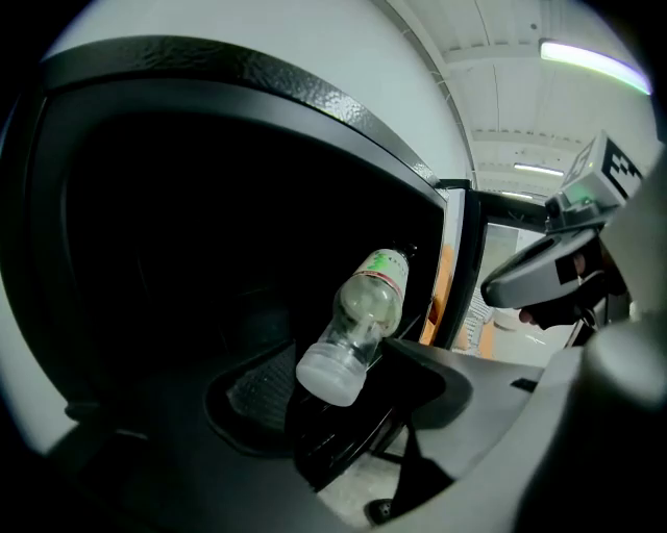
[INFO] depth at the bottle at (365, 308): 10.9 centimeters
[INFO] pixel (397, 318) range from camera: 11.4 centimeters
[INFO] sensor-to-pixel (376, 259) distance: 13.9 centimeters
[INFO] pixel (328, 360) camera range: 8.0 centimeters
[INFO] pixel (454, 330) depth from viewpoint: 22.5 centimeters
[INFO] pixel (470, 260) vs pixel (389, 315) depth delta: 8.5 centimeters
